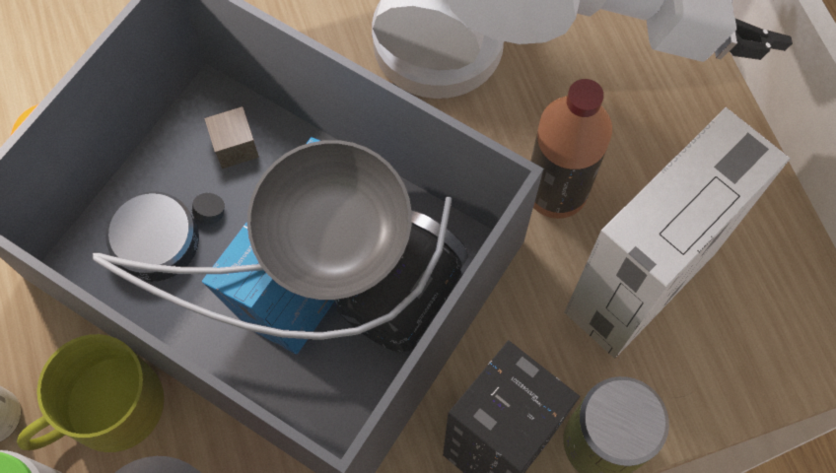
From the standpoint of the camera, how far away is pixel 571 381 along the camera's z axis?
0.94 meters

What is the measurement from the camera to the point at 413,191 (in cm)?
101.1

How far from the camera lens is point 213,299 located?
38.15 inches

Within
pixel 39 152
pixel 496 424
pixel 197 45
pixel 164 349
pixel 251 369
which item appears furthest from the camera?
pixel 197 45

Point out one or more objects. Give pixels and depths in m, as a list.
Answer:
- box [506, 415]: 0.731 m
- bowl [329, 220]: 0.873 m

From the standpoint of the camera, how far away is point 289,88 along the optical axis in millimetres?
990

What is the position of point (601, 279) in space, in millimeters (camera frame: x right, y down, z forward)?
(155, 36, 833)

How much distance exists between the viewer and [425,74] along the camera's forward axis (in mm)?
1024

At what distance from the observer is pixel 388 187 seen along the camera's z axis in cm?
86.2

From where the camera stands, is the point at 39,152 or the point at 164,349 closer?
the point at 164,349

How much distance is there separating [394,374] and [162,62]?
0.39m

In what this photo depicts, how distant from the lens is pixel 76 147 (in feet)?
3.06

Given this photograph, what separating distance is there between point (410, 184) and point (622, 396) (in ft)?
1.05

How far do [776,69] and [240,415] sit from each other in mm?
620

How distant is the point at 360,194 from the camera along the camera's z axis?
87.7 cm

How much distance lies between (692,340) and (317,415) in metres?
0.37

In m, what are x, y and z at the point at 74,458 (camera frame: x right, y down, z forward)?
(-0.318, 0.206, 0.916)

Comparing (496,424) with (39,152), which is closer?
(496,424)
